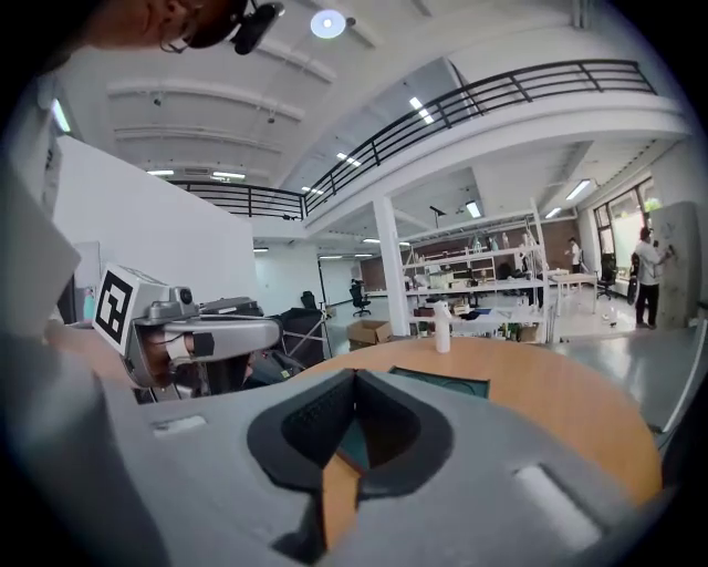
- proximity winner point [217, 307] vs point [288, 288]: point [217, 307]
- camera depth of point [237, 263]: 1.72 meters
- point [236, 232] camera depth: 1.76 meters
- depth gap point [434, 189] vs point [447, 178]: 0.38 meters
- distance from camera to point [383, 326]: 2.44 meters
